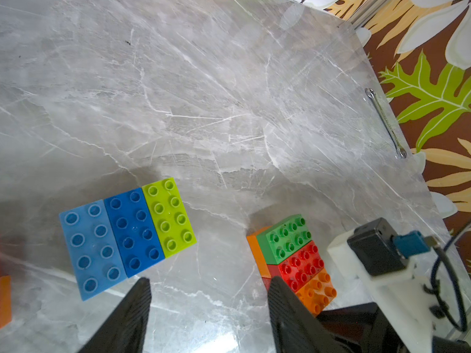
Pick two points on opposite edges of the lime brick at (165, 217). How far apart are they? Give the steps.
Real size ≈ 3.0 cm
Endpoints: (153, 222), (185, 211)
Size in the image = √((185 - 153)² + (222 - 211)²) = 34 px
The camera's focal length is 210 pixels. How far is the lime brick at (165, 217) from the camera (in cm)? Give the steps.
Depth = focal length × real size / size in the image = 210 × 3.0 / 34 = 18.5 cm
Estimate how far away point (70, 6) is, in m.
0.255
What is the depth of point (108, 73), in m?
0.249
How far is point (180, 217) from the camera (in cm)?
19.2
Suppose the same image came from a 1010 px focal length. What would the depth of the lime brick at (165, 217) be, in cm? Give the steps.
Depth = focal length × real size / size in the image = 1010 × 3.0 / 34 = 89.1 cm
